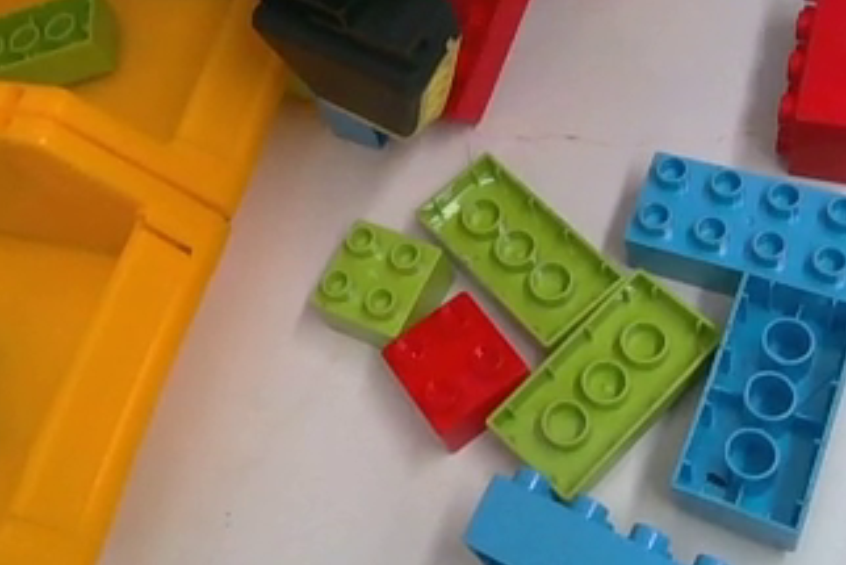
Would the loose legos have to move leftward in the picture to reach its centre?
yes
Viewing this photo upside down, on which side of the loose legos does the single lime brick at (x=40, y=35) appear: left or right?
right
